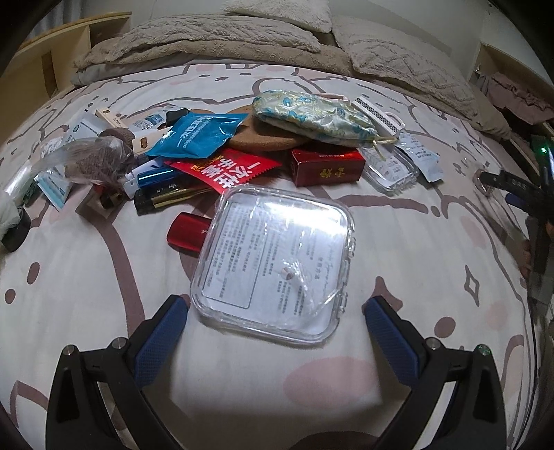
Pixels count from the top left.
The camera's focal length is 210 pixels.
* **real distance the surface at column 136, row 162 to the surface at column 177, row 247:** 3.5 in
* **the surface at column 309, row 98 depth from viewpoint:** 5.8 in
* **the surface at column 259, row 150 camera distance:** 5.7 in
